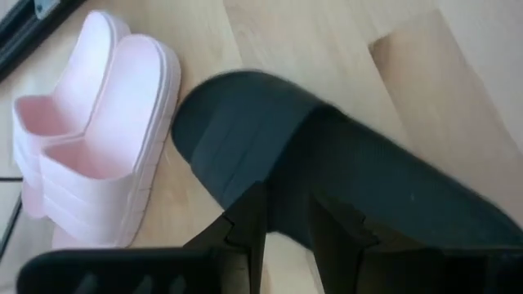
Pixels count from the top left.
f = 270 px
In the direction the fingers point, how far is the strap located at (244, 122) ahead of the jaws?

Still 65 millimeters.

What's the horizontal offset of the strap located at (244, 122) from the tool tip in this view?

I'd say 22 millimeters to the left.

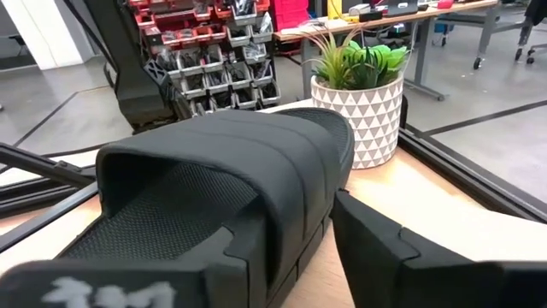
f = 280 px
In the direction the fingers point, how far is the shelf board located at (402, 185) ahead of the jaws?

Still 240 millimeters.

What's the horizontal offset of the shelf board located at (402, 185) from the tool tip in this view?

I'd say 161 millimeters to the right.

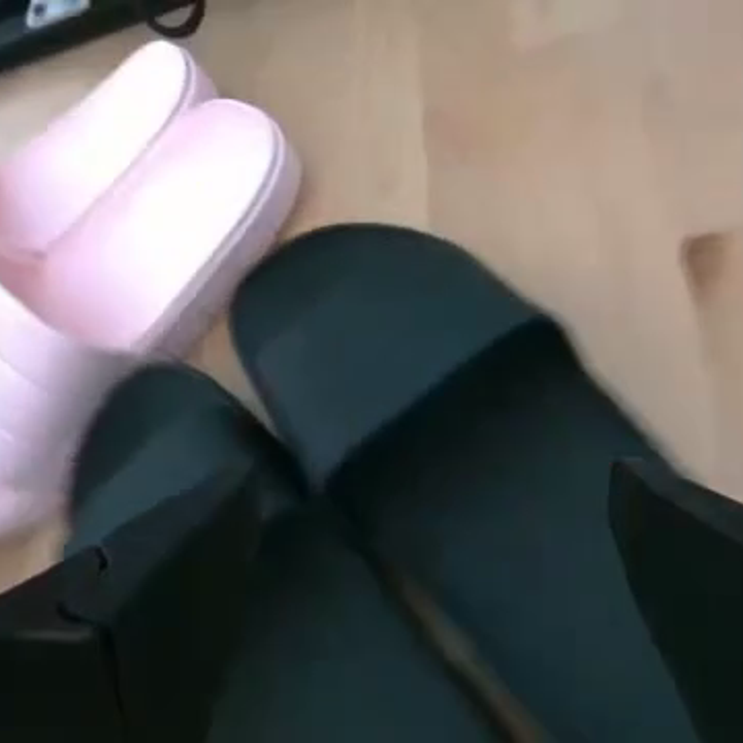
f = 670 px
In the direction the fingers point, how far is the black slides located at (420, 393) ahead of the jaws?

Still 83 millimeters.

